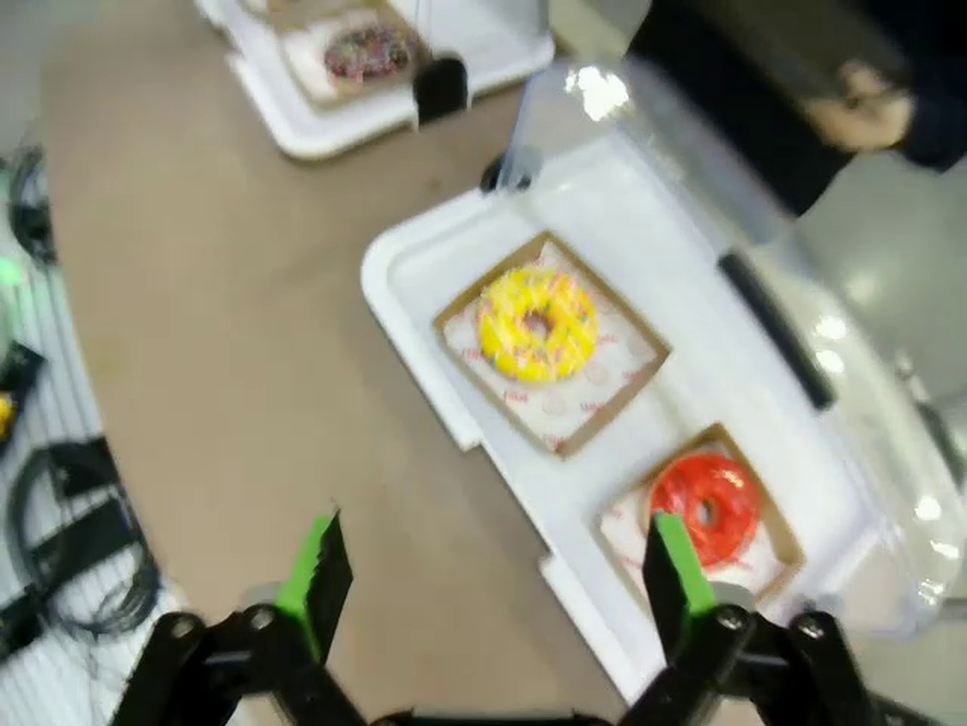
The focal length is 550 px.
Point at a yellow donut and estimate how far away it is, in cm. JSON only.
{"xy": [529, 295], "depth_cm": 41.1}
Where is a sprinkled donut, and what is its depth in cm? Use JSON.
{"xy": [378, 52], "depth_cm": 46.0}
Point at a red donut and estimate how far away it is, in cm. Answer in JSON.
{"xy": [703, 487], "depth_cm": 38.0}
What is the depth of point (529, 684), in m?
0.364
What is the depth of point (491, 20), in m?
0.531
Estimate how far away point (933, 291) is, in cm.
161.7
